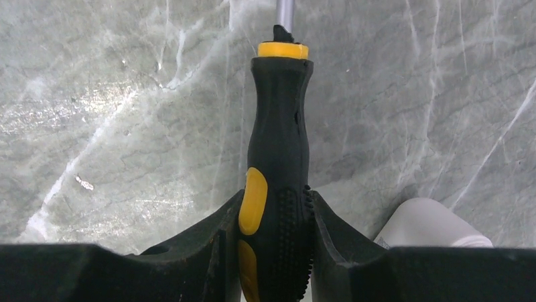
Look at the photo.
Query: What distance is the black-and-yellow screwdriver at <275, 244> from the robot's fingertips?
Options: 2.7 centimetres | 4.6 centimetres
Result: 4.6 centimetres
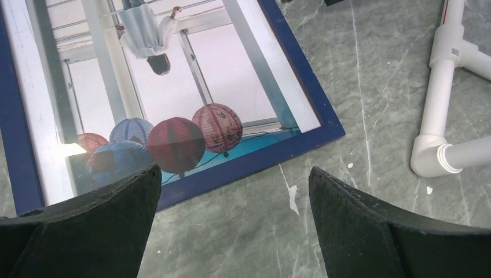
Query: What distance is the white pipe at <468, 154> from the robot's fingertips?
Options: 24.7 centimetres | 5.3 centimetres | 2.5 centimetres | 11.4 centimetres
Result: 24.7 centimetres
